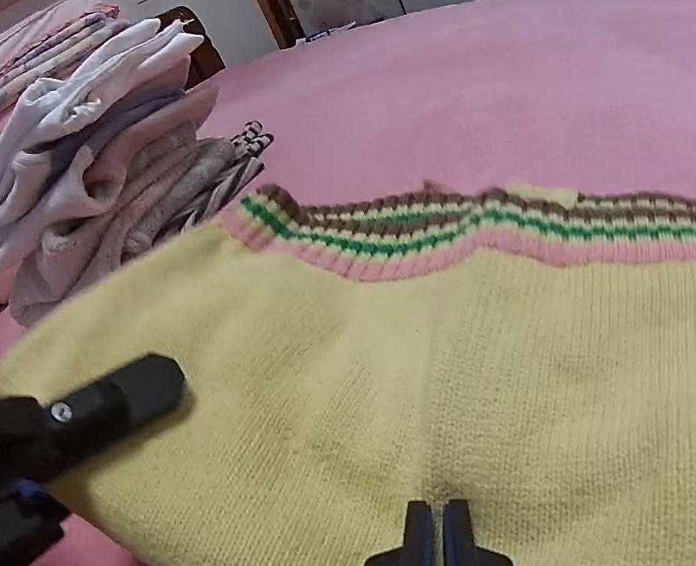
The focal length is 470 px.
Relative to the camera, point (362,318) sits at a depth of 169 mm.
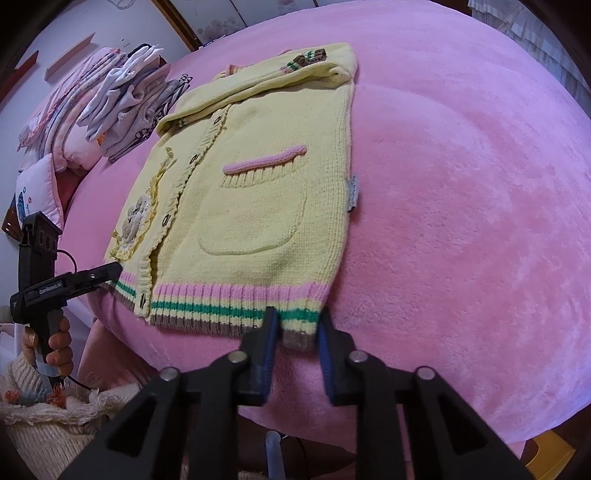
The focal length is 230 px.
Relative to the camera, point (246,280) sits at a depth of 125 mm.
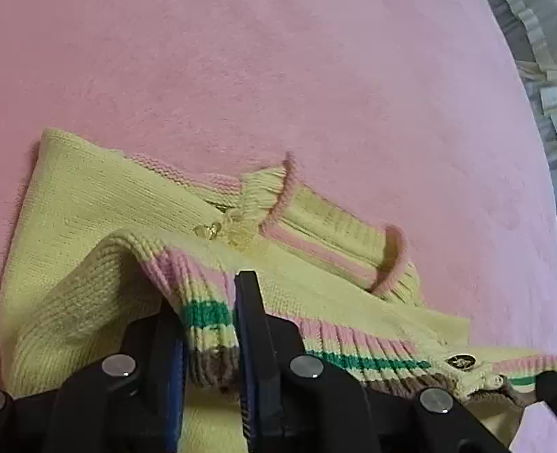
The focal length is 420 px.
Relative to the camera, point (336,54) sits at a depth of 339 mm.
